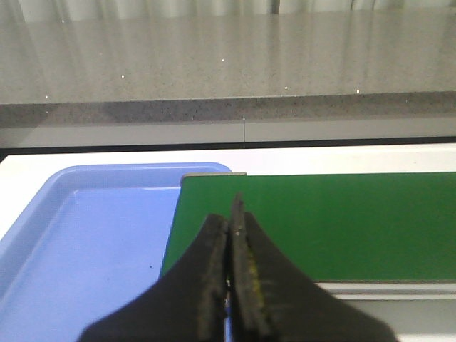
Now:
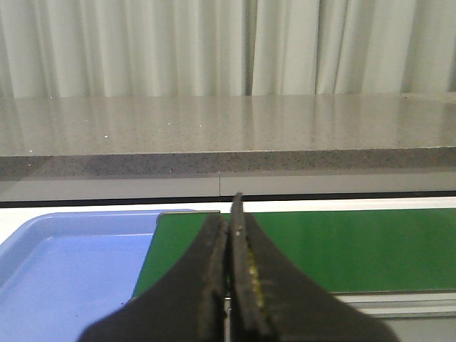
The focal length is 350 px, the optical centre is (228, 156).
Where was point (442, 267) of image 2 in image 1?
out of view
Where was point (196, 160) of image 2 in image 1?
[219, 106]
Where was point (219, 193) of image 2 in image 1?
[244, 139]
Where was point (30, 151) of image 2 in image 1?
[47, 97]
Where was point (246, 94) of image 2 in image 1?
[273, 11]
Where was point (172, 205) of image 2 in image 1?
[196, 152]
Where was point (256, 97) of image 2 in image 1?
[283, 17]
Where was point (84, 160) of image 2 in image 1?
[102, 107]
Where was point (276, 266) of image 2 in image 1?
on the gripper
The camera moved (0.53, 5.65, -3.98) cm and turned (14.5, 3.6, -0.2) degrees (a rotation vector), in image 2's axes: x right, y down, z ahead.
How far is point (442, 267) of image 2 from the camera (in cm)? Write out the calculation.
Match in image 1: out of view, so can't triangulate
Depth by eye ≈ 33.9 cm
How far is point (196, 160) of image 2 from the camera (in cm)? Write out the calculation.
Match in image 1: (219, 106)
Lens distortion: small
Without the rotation = (219, 106) rotated by (-14.5, -3.6, 0.2) degrees = (197, 195)
Shift in y = 195 - 160 = 35 px
Pixels from centre = 195 - 156 = 39 px
Depth = (focal length · move down - pixels from centre · move ahead) / shift = (350 · 5.65 - 39 · (-3.98)) / 35 = (1977.5 - (-155.22)) / 35 = 2132.72 / 35 = 60.9 cm
